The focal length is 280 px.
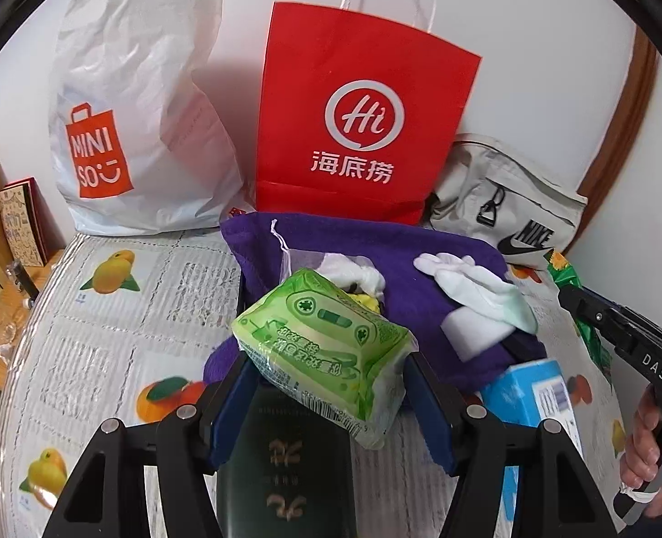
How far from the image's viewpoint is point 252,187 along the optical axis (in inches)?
13.87

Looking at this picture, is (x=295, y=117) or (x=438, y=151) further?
(x=438, y=151)

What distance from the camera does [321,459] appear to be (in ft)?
0.429

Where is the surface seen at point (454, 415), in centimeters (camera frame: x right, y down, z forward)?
(3.6, 4.2, 6.7)

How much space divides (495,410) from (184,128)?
40.2 centimetres

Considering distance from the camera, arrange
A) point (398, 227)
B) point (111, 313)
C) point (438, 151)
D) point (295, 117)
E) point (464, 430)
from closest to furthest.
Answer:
1. point (464, 430)
2. point (111, 313)
3. point (295, 117)
4. point (438, 151)
5. point (398, 227)

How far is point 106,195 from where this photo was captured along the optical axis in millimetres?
212

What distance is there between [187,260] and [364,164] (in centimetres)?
23.2

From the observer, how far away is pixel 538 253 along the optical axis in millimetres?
396

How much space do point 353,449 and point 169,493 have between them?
7.40 inches

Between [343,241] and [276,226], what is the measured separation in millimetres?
81

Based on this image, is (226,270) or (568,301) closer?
(568,301)

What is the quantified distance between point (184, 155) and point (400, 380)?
26.1 cm

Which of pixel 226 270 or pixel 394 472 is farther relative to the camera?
pixel 226 270

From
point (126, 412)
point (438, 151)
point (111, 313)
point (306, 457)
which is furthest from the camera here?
point (438, 151)

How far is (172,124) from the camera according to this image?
0.637 ft

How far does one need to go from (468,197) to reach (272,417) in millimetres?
380

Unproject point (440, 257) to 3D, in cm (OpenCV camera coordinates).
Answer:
(14.1, -1.6, 34.4)

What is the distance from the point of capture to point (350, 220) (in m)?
0.331

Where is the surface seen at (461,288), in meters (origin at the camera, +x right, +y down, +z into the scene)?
(0.141, 0.020, 0.278)

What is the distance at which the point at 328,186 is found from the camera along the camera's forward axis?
0.335 meters

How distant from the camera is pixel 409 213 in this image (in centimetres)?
36.7

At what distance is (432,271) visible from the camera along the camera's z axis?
319mm
